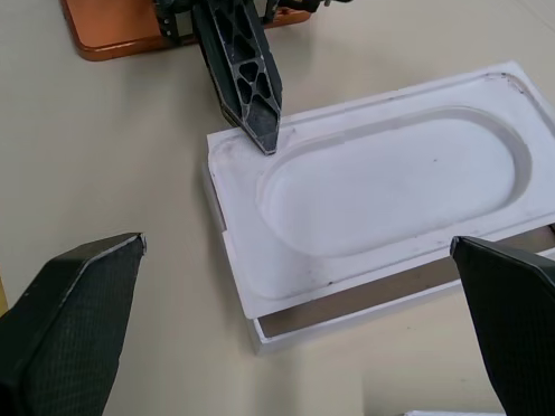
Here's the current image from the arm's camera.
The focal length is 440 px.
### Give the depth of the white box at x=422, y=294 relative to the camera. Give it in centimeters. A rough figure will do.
I'd estimate 20 centimeters.

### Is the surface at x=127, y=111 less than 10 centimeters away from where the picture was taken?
No.

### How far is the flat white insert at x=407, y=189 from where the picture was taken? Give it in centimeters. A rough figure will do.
Around 21 centimeters.

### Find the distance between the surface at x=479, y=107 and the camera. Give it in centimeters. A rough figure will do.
Around 23 centimeters.

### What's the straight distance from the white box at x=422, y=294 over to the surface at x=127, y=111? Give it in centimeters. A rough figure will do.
The distance is about 19 centimeters.

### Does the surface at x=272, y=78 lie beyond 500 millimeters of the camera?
No.

